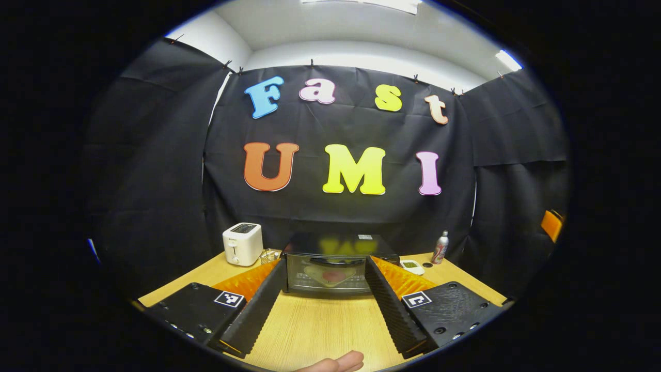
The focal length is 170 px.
Q: How far away does the slim bottle near (x=441, y=247) sit from the point where this was shot?
A: 62.1 cm
Q: Now find how far the small white tray near (x=411, y=266) is from the white toaster near (x=242, y=244).
A: 73.8 cm
Q: Which of the white toaster near (x=242, y=244) and the point at (x=458, y=158) is the camera farther from?
A: the point at (x=458, y=158)
Q: What's the distance to the small white tray near (x=411, y=266) from the camera position?
A: 61.5 cm
Q: From this vantage point, how far off is the point at (x=346, y=216)?
A: 90.2 cm
